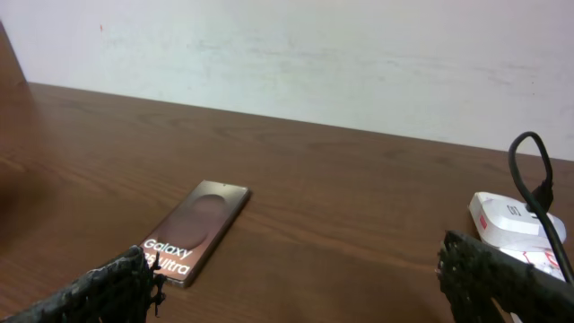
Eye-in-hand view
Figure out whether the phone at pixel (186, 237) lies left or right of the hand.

left

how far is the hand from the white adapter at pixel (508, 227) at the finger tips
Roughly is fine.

30 cm

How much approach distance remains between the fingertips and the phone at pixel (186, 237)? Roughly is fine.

19 cm

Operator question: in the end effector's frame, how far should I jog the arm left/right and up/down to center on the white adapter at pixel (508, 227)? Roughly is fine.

22 cm to the right and 11 cm down

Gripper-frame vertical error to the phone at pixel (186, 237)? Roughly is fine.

14 cm down

